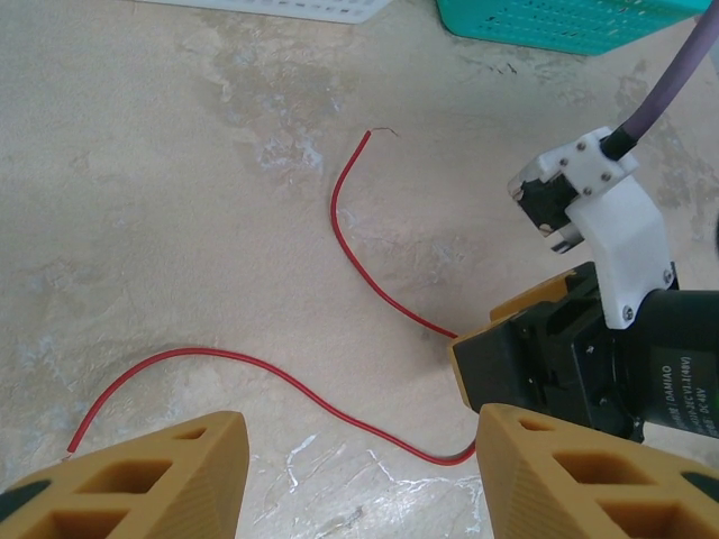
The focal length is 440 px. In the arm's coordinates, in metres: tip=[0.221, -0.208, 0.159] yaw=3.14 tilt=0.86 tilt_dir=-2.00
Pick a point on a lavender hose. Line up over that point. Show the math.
Lavender hose: pixel (702, 38)
Going straight down, the gripper lands at: (233, 413)
Error right in the picture ≈ 0.094 m
Error up in the picture ≈ 0.108 m
Picture right, in the arm's axes = (cos(yaw), sin(yaw)) = (cos(3.14), sin(3.14)) = (-1.000, 0.002)
Picture up, in the arm's axes = (-sin(yaw), cos(yaw)) = (-0.002, -1.000)
Move = error right × picture right + error up × picture up = 0.094 × (-1.000, 0.002) + 0.108 × (-0.002, -1.000) = (-0.094, -0.108) m
Goal = tip + move = (0.221, -0.208) + (-0.094, -0.108) = (0.127, -0.316) m
Length of the move = √((-0.094)² + (-0.108)²) = 0.143 m
Already lined up (within 0.02 m)? 0.143 ≥ 0.02, so no
